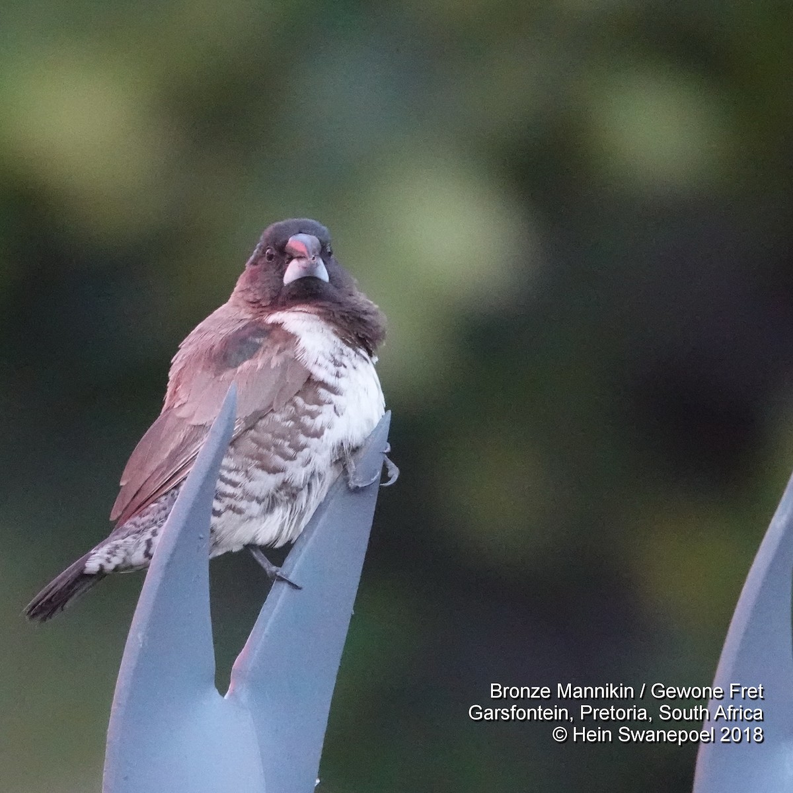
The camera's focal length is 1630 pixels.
To grasp the bird at pixel <278, 412>, the gripper must open about 4.8 cm.
The camera depth at the bird at pixel <278, 412> is 31.0 cm.
The physical length of the bird at pixel <278, 412> comes to roughly 8.8 cm.
